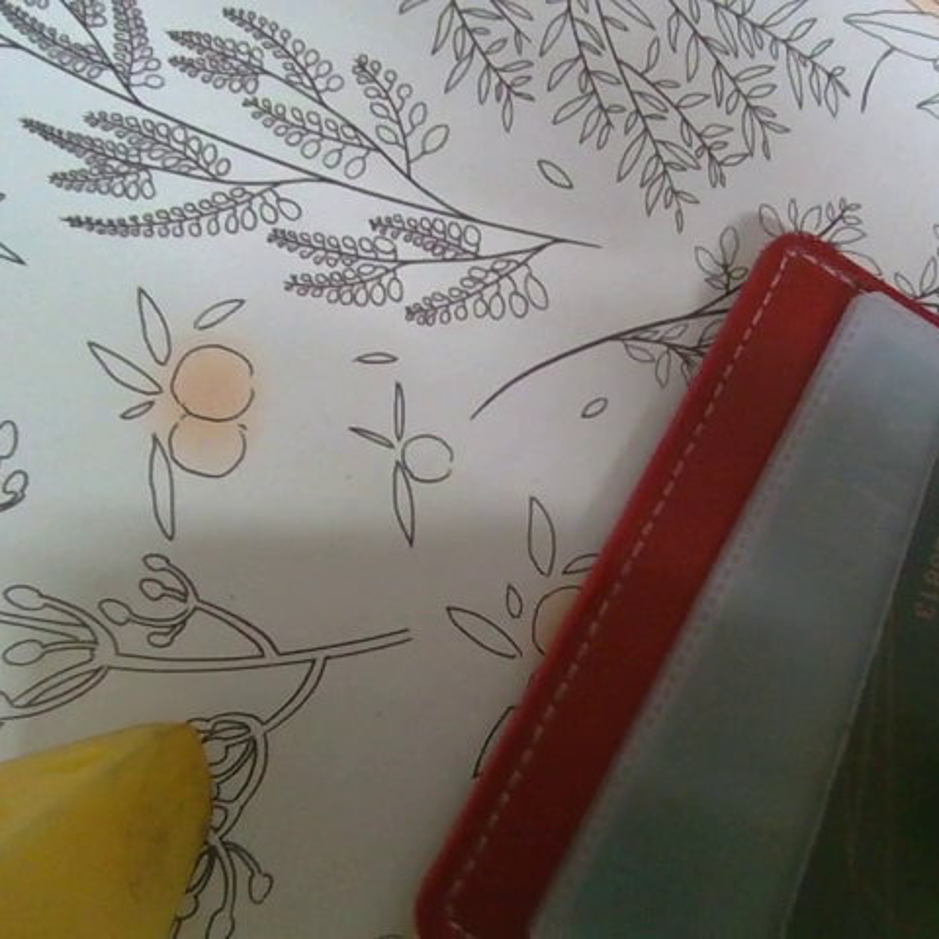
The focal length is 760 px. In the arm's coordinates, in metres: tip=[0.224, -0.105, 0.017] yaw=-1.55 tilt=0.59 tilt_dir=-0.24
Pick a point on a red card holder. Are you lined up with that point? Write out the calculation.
Red card holder: at (486, 889)
Where the gripper would land: (579, 745)
Offset right in the image ≈ -0.012 m
Offset up in the image ≈ -0.018 m
Image right, in the arm's axes = (cos(yaw), sin(yaw)) = (cos(-1.55), sin(-1.55)) = (0.021, -1.000)
Image up, in the arm's axes = (-sin(yaw), cos(yaw)) = (1.000, 0.021)
Move = offset right · image right + offset up · image up = -0.012 · (0.021, -1.000) + (-0.018) · (1.000, 0.021) = (-0.018, 0.012) m
New position = tip + move = (0.224, -0.105) + (-0.018, 0.012) = (0.206, -0.093) m
Length of the move = √((-0.018)² + 0.012²) = 0.022 m
Lined up (within 0.02 m)? 0.022 ≥ 0.02, so no
